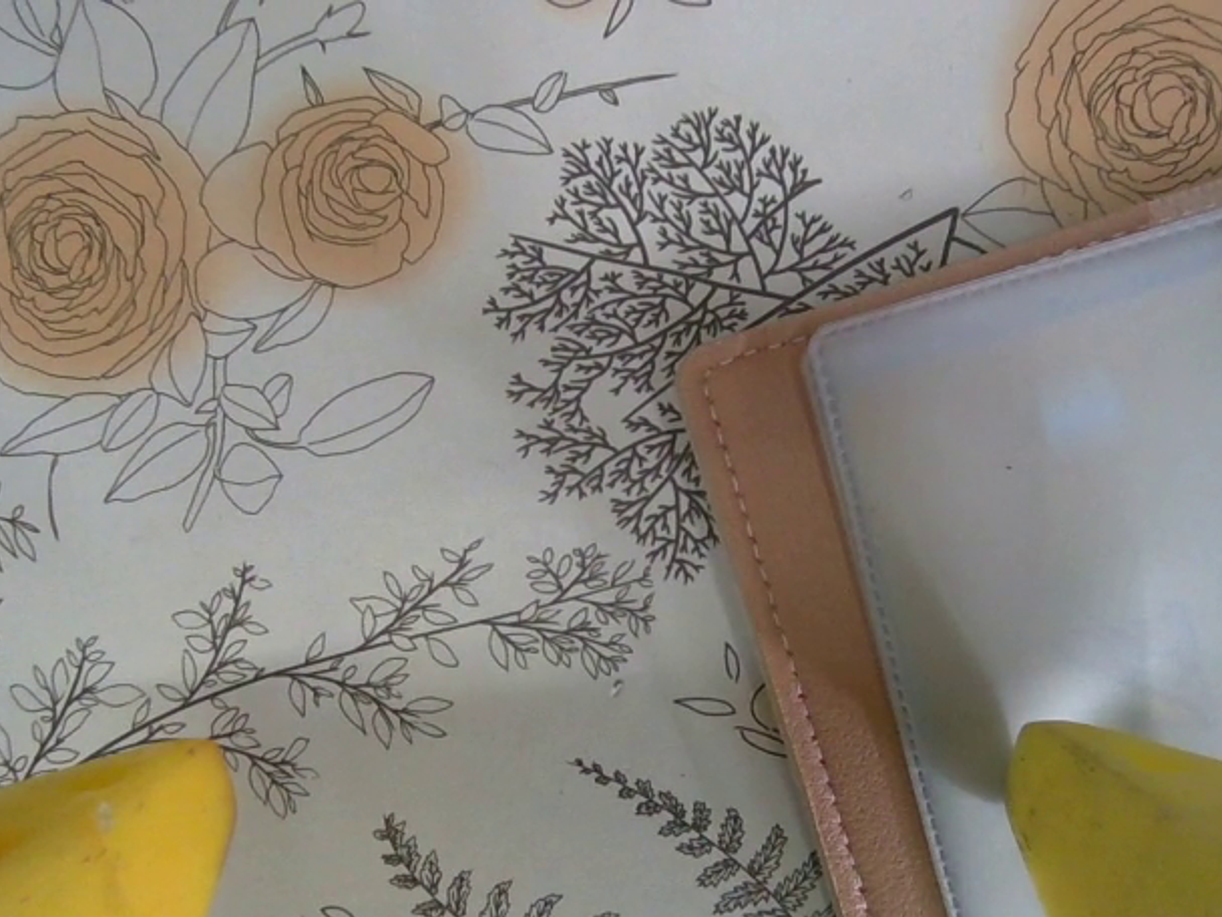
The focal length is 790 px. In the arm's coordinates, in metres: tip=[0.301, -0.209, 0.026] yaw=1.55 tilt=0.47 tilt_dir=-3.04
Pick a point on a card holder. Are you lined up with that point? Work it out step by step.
Card holder: at (792, 487)
Where the gripper would land: (621, 741)
Error right in the image ≈ 0.022 m
Error up in the image ≈ 0.033 m
Image right, in the arm's axes = (cos(yaw), sin(yaw)) = (cos(1.55), sin(1.55)) = (0.021, 1.000)
Image up, in the arm's axes = (-sin(yaw), cos(yaw)) = (-1.000, 0.021)
Move = error right · image right + error up · image up = 0.022 · (0.021, 1.000) + 0.033 · (-1.000, 0.021) = (-0.033, 0.023) m
Target = tip + move = (0.301, -0.209) + (-0.033, 0.023) = (0.268, -0.186) m
Distance to move = √((-0.033)² + 0.023²) = 0.040 m
Lined up (within 0.02 m)? 0.040 ≥ 0.02, so no
